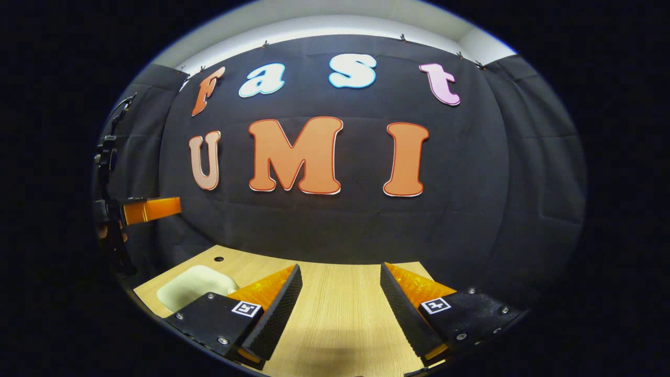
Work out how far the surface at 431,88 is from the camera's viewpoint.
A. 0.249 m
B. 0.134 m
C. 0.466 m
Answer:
C
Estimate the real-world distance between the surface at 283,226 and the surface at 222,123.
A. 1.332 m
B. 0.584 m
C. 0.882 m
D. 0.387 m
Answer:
B
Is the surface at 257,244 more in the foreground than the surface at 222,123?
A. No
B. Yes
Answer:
A
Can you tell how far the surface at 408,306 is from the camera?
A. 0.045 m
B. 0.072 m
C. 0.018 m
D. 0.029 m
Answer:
B
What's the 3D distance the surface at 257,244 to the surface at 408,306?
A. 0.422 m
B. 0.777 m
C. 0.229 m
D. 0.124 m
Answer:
B
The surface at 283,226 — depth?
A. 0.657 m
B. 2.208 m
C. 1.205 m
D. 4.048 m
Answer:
A
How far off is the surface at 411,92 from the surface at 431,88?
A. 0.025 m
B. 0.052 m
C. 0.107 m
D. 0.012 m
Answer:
C
